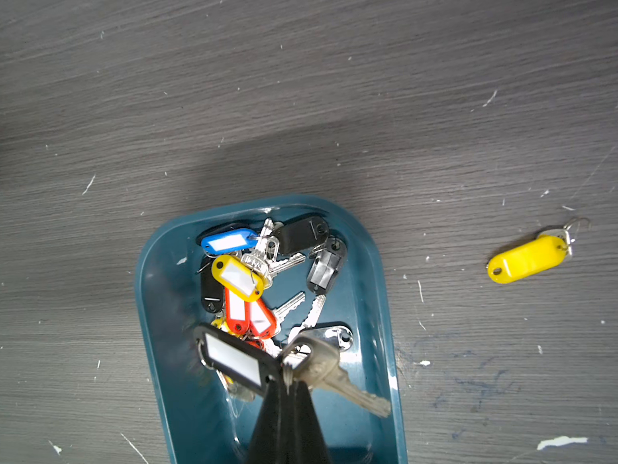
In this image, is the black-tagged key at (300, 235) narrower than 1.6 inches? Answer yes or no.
yes
